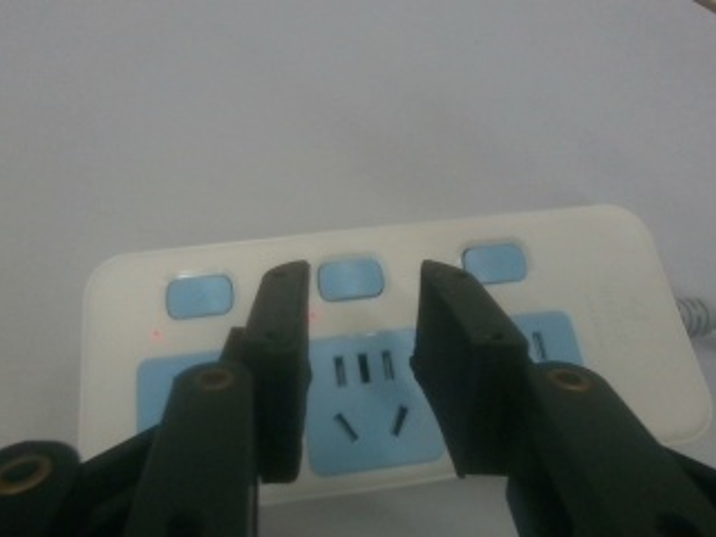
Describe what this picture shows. A dark two-fingered gripper is held over a white power strip with blue buttons and socket panels, lying on a plain pale surface.
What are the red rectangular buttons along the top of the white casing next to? The rectangular buttons are actually light blue, not red, and they sit next to blue socket panels.
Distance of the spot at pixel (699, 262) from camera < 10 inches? yes
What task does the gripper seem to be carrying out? Possibly pressing a switch on a power strip
